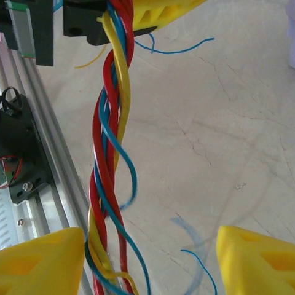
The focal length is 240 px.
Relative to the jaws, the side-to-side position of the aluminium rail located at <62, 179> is 120mm left.
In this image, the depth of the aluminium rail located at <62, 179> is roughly 338mm.
